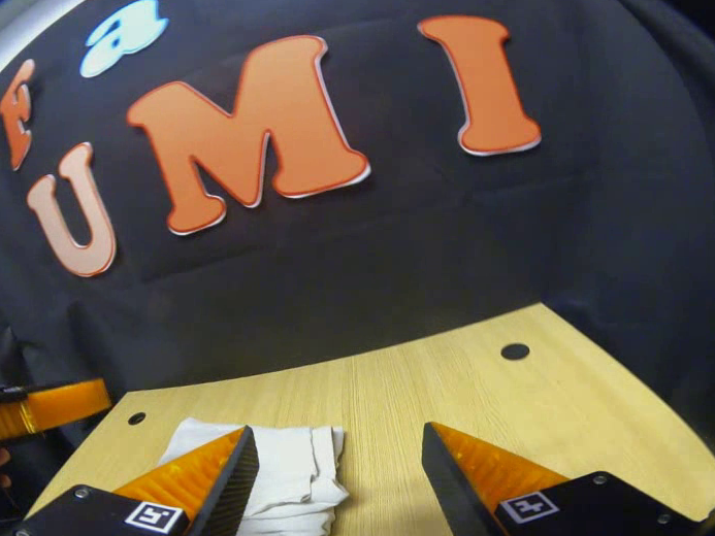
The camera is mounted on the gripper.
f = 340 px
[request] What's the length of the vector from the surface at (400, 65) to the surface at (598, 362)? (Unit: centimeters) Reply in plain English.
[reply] I get 61.0 centimeters.
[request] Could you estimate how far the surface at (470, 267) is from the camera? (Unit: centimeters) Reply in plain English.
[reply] Around 59.5 centimeters.
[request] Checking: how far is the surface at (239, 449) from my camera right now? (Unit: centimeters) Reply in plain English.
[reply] The camera is 11.0 centimeters from the surface at (239, 449).
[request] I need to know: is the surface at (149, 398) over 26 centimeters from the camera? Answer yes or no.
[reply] yes
